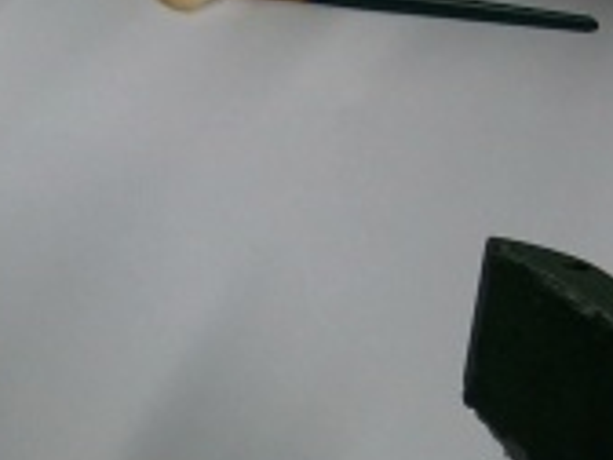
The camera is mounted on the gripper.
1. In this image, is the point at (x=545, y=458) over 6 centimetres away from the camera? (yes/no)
yes
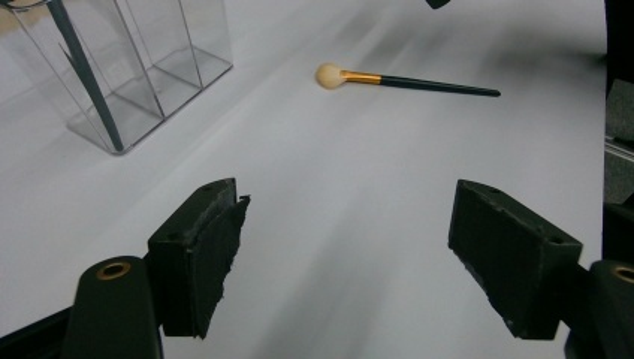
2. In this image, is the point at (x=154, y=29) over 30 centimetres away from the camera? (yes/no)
no
